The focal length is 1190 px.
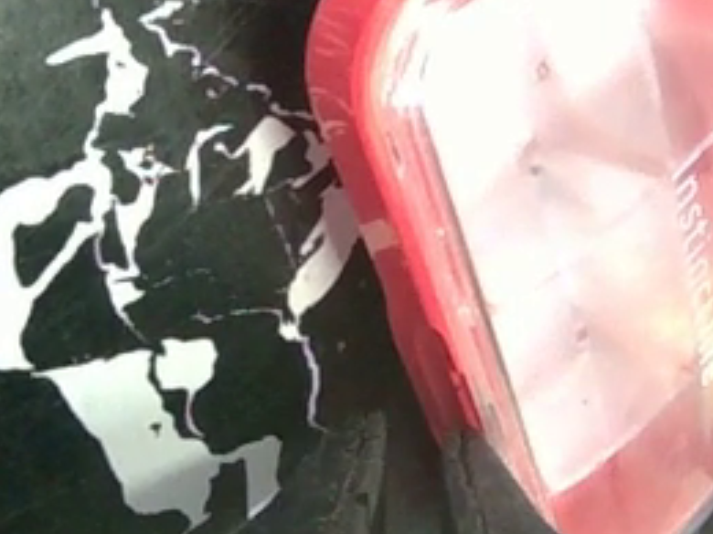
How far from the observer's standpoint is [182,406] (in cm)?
13.6

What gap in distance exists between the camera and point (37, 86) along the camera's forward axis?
0.109 meters

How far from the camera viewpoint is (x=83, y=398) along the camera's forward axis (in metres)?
0.127

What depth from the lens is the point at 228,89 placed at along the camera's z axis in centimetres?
12.3

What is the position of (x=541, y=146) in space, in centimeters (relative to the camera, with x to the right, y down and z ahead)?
(2.3, -1.5, 14.8)

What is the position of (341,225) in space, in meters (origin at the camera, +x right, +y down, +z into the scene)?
(-0.001, -0.005, 0.140)

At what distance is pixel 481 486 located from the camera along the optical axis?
0.116 metres

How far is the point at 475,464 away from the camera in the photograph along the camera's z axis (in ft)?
0.407

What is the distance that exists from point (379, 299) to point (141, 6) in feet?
0.170

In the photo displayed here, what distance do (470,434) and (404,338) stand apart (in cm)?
1.3

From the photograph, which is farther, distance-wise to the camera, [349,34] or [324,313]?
[324,313]

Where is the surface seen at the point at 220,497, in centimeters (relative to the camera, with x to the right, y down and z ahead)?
(-1.6, 2.8, 14.6)

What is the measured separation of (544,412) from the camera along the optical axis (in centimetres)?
17.0

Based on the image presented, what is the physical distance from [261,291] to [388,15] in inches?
1.54

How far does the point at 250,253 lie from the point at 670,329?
7.4 centimetres

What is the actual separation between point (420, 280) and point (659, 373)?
0.232 ft

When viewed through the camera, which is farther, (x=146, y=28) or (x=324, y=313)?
(x=324, y=313)

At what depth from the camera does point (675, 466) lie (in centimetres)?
18.8

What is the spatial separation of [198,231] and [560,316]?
5.8cm

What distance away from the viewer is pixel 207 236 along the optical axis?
0.422 ft
